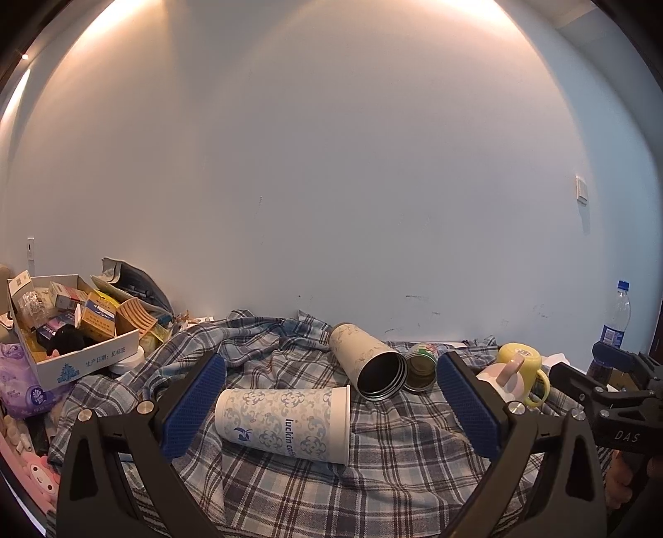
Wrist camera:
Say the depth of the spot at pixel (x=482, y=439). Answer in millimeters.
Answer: Maybe 62 mm.
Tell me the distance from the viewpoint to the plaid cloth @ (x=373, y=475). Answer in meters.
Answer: I'd say 0.206 m.
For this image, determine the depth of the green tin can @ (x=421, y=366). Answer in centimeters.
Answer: 37.7 cm from the camera.
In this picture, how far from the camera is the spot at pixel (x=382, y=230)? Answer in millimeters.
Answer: Maybe 546 mm.
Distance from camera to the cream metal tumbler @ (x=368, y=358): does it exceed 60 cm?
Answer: no
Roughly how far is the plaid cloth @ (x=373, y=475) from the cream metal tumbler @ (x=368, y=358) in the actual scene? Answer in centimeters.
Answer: ~16.3 cm
